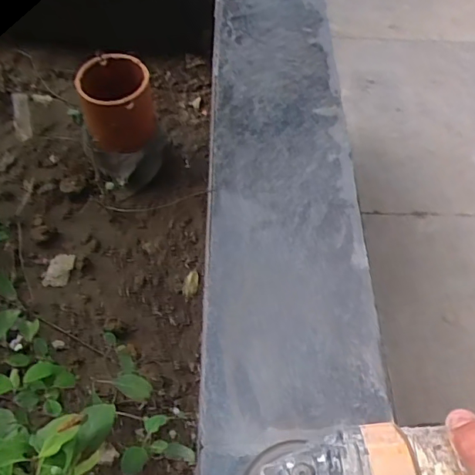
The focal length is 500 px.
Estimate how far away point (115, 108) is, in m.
0.568
